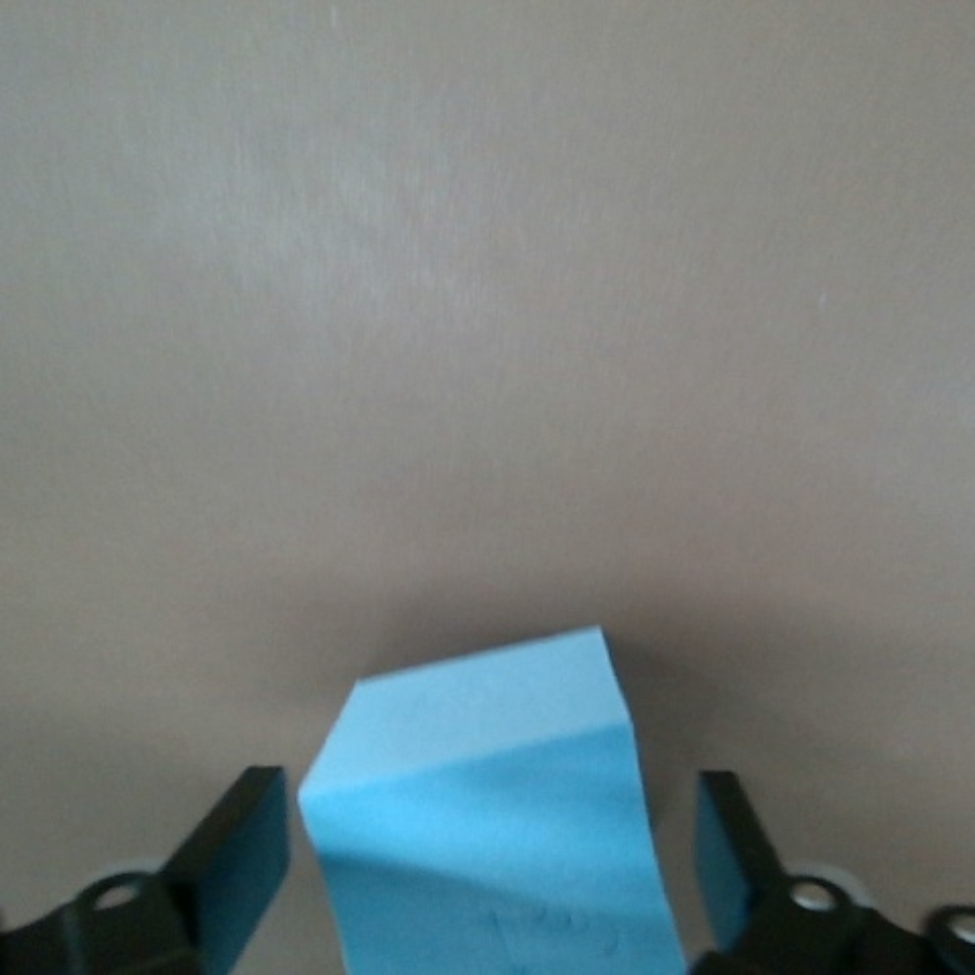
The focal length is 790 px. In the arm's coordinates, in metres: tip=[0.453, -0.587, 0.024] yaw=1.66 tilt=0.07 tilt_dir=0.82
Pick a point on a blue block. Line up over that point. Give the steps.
Blue block: at (484, 811)
Spot straight below the gripper: (493, 793)
Error right in the image ≈ -0.001 m
Error up in the image ≈ 0.010 m (as if seen from straight overhead; perspective puts the point's pixel below the landing spot)
Image right, in the arm's axes = (cos(yaw), sin(yaw)) = (cos(1.66), sin(1.66)) = (-0.089, 0.996)
Image up, in the arm's axes = (-sin(yaw), cos(yaw)) = (-0.996, -0.089)
Move = error right × image right + error up × image up = -0.001 × (-0.089, 0.996) + 0.010 × (-0.996, -0.089) = (-0.010, -0.002) m
Target = tip + move = (0.453, -0.587) + (-0.010, -0.002) = (0.443, -0.589) m
Distance to move = √((-0.010)² + (-0.002)²) = 0.010 m
Lined up before the move (within 0.02 m)? 0.010 < 0.02, so yes
